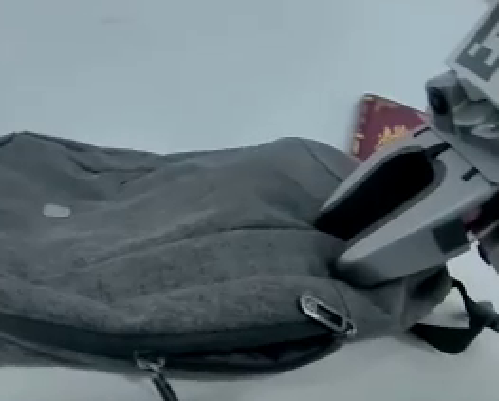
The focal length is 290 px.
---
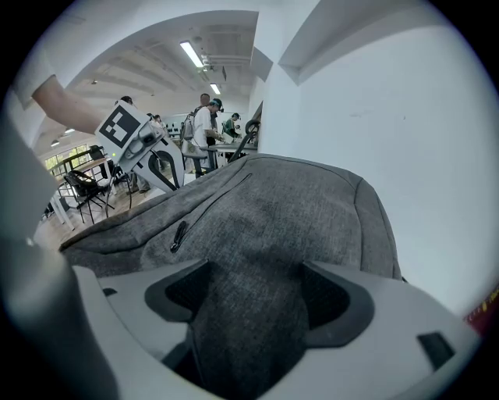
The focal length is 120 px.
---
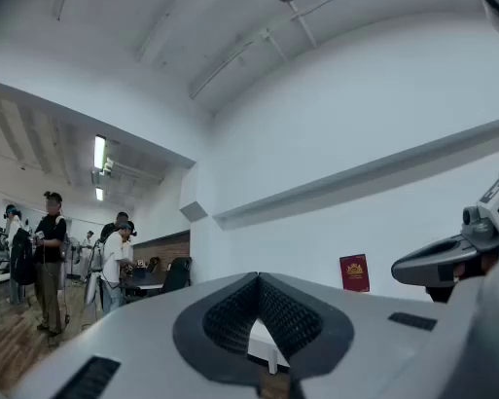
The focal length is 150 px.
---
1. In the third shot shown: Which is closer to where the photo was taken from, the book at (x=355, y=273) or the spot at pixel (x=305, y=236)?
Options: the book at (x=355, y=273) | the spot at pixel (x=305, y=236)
the book at (x=355, y=273)
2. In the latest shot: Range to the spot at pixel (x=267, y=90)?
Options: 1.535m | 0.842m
1.535m
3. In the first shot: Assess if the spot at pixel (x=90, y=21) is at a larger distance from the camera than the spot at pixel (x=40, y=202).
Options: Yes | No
Yes
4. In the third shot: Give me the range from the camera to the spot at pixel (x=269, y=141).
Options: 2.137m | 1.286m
1.286m
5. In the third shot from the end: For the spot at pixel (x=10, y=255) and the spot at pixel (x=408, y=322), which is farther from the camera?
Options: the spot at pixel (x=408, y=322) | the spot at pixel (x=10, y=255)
the spot at pixel (x=408, y=322)
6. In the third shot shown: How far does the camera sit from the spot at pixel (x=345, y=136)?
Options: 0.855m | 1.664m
0.855m
